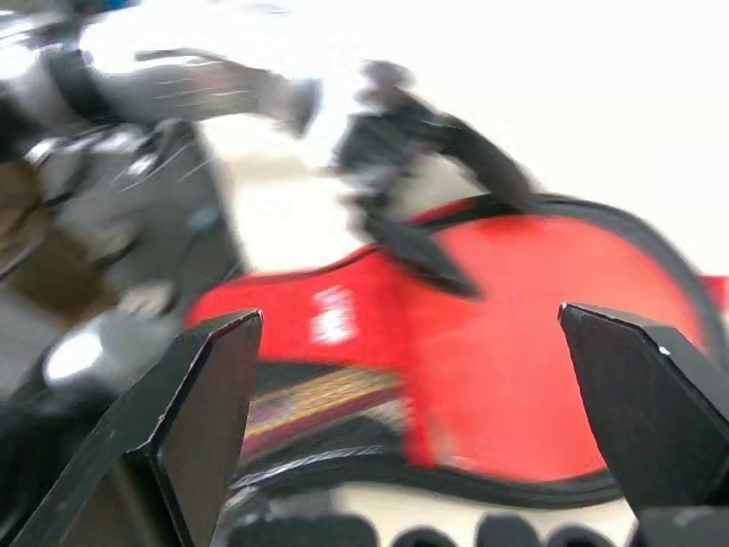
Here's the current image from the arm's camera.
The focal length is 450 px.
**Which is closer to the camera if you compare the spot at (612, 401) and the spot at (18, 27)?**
the spot at (612, 401)

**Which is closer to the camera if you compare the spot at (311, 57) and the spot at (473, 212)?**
the spot at (311, 57)

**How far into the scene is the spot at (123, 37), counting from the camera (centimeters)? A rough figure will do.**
about 24 centimetres

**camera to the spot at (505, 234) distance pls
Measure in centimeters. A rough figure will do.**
about 26 centimetres

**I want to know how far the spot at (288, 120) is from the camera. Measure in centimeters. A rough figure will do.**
about 25 centimetres

